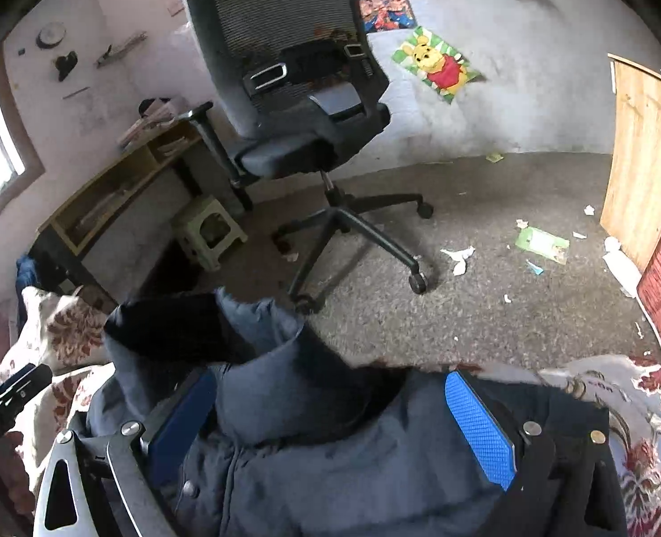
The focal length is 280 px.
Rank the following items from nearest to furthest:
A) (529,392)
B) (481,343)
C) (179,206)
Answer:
(529,392) < (481,343) < (179,206)

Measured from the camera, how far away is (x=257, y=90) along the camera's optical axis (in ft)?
1.596

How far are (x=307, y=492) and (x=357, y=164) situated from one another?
1.549 m

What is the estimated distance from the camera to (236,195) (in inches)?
62.56

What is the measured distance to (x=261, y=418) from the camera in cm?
15.0

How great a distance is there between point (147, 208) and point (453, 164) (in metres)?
1.664

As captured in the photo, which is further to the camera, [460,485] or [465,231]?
[465,231]

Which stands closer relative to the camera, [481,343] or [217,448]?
[217,448]

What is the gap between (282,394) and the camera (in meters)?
0.137

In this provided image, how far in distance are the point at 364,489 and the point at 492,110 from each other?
1642 mm

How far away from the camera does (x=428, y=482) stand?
98 millimetres

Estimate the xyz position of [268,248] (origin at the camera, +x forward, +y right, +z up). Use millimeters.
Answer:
(1248, -285, 94)

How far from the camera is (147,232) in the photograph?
3.980ft

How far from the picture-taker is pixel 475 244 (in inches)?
34.52

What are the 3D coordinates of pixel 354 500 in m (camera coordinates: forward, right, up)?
(0.108, 0.013, -0.124)

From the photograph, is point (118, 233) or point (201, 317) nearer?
point (201, 317)

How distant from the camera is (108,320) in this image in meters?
0.178

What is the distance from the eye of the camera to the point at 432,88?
110.9cm

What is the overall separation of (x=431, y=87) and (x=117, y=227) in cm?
169.0

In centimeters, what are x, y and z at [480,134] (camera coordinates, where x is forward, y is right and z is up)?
(122.1, 82.2, 75.8)

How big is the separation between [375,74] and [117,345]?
31.05 inches

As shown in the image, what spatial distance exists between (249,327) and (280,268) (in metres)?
0.965

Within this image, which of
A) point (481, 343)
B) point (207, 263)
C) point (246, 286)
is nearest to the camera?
point (481, 343)
